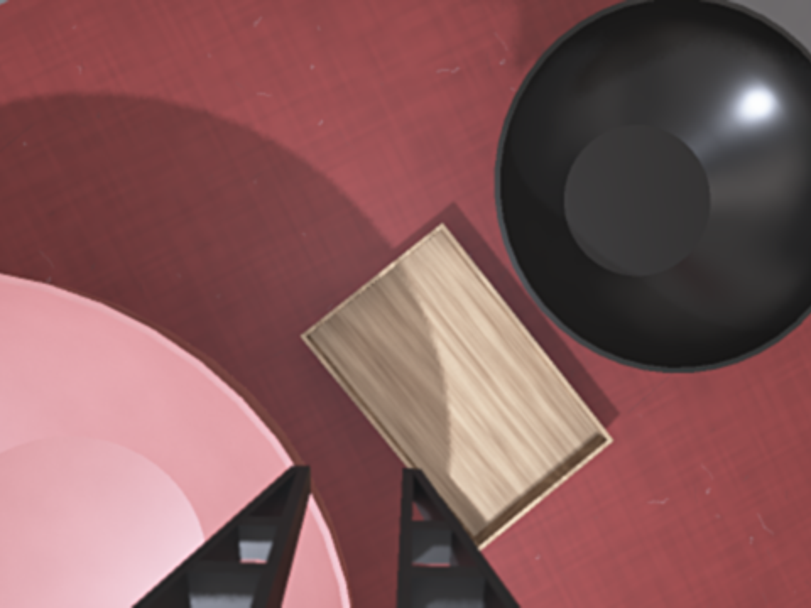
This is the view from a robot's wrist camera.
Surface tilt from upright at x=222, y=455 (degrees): 57 degrees
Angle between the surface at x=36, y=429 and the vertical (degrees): 63 degrees
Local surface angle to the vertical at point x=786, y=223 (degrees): 45 degrees
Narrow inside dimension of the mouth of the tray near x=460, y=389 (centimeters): 7.3 cm
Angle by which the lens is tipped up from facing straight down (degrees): 2 degrees
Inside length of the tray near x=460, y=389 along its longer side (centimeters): 11.6 cm
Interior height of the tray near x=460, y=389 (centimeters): 1.1 cm
